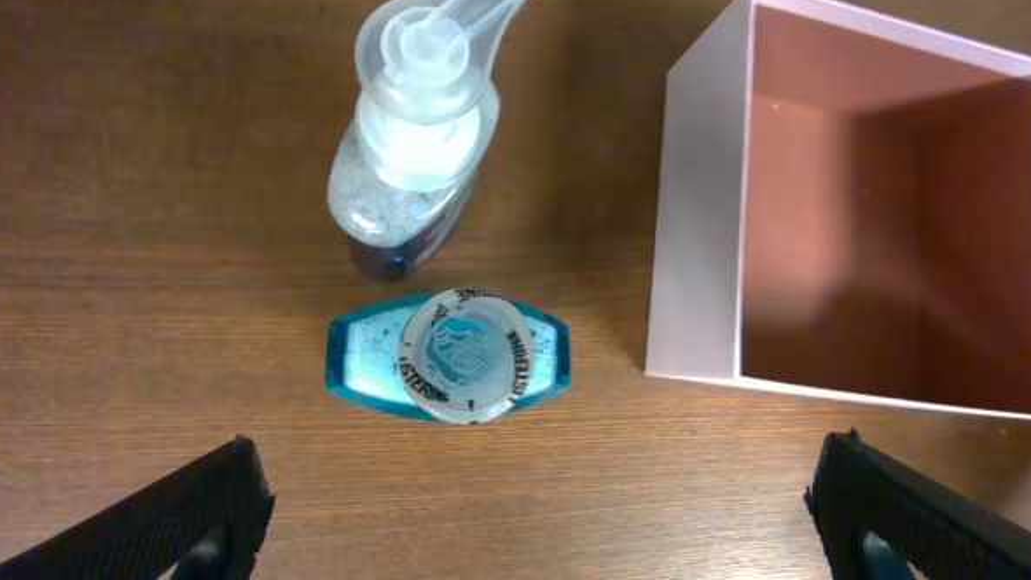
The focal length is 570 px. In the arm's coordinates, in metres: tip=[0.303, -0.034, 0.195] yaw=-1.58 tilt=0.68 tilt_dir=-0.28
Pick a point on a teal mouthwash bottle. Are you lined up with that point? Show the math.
Teal mouthwash bottle: pixel (449, 357)
Where the gripper would land if lowered straight down: (457, 408)
Gap right in the picture: about -0.014 m
Gap up in the picture: about 0.019 m
Picture right, in the arm's axes = (cos(yaw), sin(yaw)) = (cos(-1.58), sin(-1.58)) = (-0.009, -1.000)
Picture up, in the arm's axes = (-sin(yaw), cos(yaw)) = (1.000, -0.009)
Move = gap right * picture right + gap up * picture up = -0.014 * (-0.009, -1.000) + 0.019 * (1.000, -0.009) = (0.019, 0.014) m
Goal = tip + move = (0.303, -0.034) + (0.019, 0.014) = (0.322, -0.020) m
Length of the move = sqrt(0.019^2 + 0.014^2) = 0.024 m
Lined up (within 0.02 m)? 0.024 >= 0.02, so no
